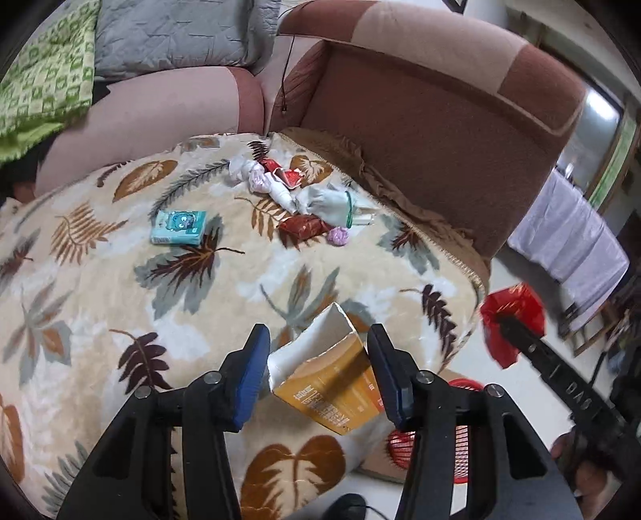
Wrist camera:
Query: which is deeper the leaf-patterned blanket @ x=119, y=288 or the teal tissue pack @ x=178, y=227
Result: The teal tissue pack
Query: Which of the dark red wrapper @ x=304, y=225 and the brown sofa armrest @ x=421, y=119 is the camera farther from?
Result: The brown sofa armrest
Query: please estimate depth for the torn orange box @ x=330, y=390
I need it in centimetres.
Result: Approximately 10.8 centimeters
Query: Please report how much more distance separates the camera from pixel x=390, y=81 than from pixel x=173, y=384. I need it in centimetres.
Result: Approximately 30.7 centimeters
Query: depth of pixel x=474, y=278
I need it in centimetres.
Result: Approximately 40.1 centimeters
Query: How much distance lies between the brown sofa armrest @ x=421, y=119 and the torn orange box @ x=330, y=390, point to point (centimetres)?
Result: Approximately 59.9 centimeters
